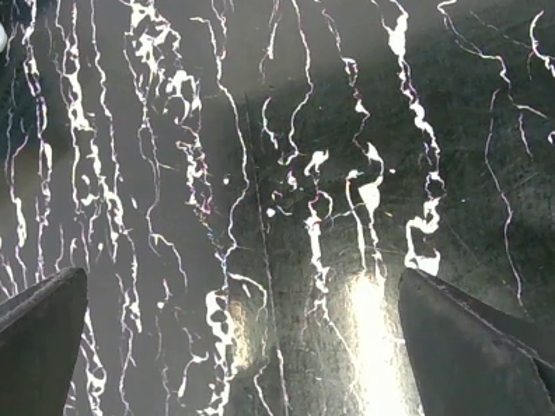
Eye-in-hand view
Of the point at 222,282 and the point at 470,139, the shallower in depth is the point at 470,139.
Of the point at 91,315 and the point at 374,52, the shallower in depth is the point at 374,52.
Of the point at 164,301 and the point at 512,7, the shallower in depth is the point at 512,7.
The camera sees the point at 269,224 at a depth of forty-two centimetres.
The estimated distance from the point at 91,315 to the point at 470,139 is thirty-seven centimetres.
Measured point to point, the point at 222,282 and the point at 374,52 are twenty-one centimetres apart.
